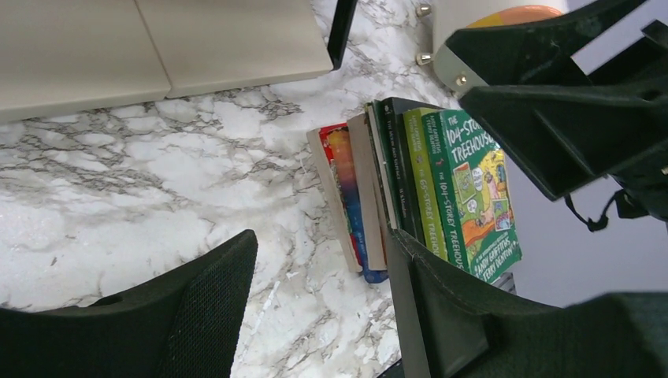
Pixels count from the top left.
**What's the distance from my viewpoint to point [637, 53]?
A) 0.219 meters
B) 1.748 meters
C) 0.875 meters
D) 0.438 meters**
A)

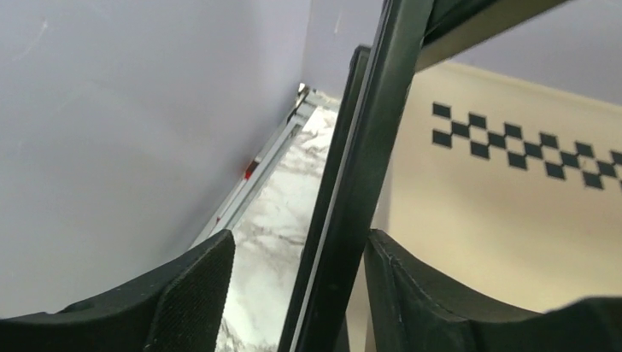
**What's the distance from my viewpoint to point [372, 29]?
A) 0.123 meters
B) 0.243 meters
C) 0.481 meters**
C)

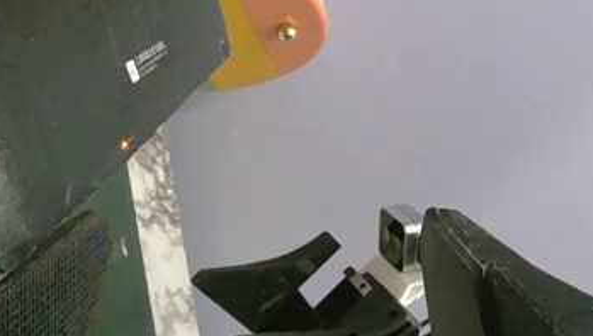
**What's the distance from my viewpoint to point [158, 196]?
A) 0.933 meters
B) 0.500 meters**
A)

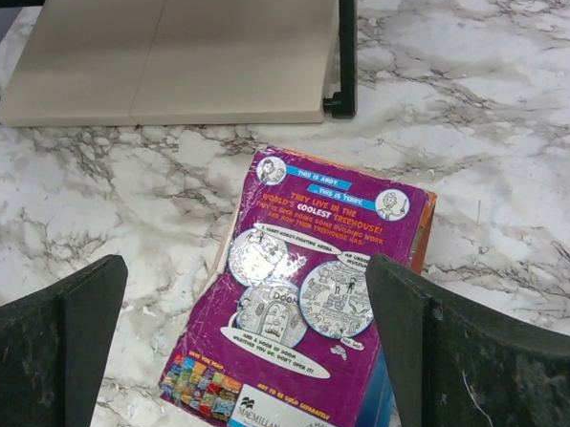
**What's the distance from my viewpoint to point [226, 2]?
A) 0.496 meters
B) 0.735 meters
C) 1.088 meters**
A)

